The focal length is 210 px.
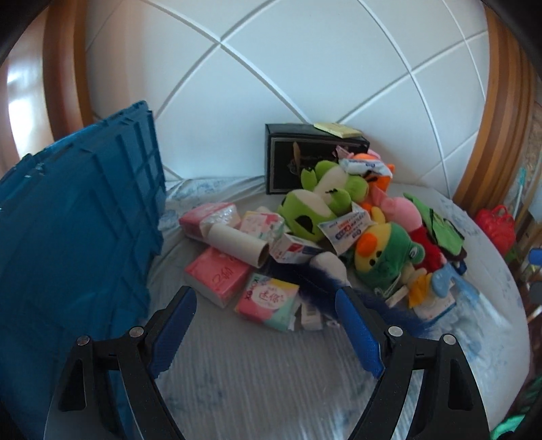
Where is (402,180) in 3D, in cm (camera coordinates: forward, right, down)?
(72.0, 56.4, -21.3)

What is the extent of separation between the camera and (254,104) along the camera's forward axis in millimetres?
532

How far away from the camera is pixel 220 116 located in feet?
1.798

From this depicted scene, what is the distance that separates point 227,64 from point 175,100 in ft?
0.609

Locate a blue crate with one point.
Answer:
(78, 217)

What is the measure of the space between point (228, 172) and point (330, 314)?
55.9cm

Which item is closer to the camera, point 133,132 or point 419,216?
point 133,132

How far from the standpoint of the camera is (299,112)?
553mm

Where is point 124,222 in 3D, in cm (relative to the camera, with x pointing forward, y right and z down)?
(21.1, -17.4, -1.1)

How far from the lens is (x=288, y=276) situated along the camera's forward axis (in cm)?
36.9

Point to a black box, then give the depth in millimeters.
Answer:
(312, 156), 514 millimeters

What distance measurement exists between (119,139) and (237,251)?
0.247m

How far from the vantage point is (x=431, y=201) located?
63.2cm

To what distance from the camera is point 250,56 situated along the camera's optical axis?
425 millimetres

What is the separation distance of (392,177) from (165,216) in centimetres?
82.4

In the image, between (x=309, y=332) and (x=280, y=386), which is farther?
(x=309, y=332)

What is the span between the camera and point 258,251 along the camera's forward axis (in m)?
0.324

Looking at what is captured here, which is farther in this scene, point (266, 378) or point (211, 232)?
point (211, 232)

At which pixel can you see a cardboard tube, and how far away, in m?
(239, 244), 0.338 m

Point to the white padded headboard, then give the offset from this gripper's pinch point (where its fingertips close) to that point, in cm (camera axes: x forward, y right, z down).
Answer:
[305, 68], offset (32.4, 10.8, -49.9)

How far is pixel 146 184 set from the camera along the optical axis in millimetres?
285
